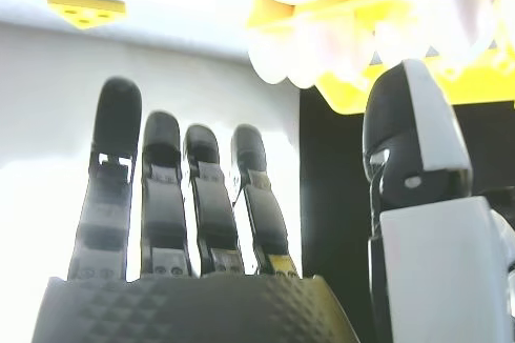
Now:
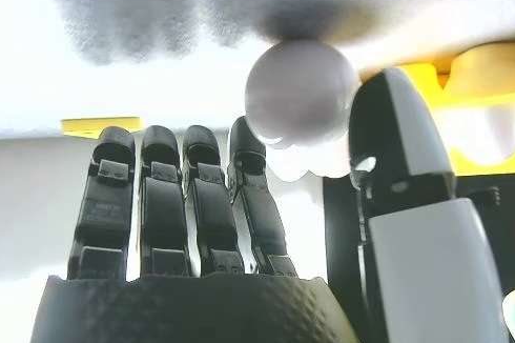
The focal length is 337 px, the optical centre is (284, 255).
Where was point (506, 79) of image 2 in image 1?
out of view
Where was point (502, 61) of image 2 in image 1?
out of view
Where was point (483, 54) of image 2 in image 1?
out of view
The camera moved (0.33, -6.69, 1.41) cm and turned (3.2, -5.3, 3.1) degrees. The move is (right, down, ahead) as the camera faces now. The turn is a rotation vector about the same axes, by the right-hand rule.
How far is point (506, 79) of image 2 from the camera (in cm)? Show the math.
Same point in image 1: out of view, so can't triangulate
Estimated depth ≈ 14.9 cm
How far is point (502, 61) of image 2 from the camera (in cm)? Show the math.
Same point in image 1: out of view, so can't triangulate
Estimated depth ≈ 15.0 cm
